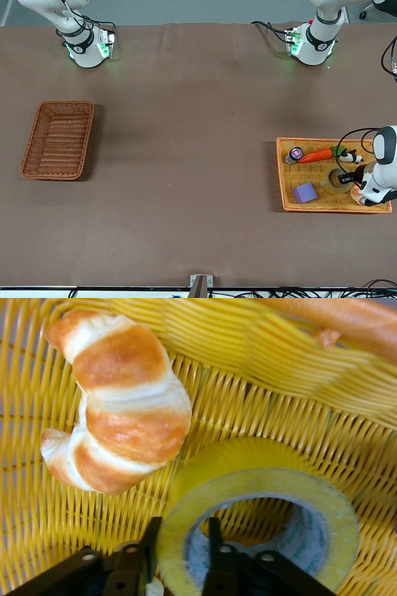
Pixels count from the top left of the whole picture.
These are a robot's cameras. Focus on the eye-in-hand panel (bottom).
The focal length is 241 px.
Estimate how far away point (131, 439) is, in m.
0.10
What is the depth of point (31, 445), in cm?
14.5
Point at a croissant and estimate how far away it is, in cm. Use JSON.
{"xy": [118, 407], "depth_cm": 9.8}
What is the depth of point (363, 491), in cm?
16.5
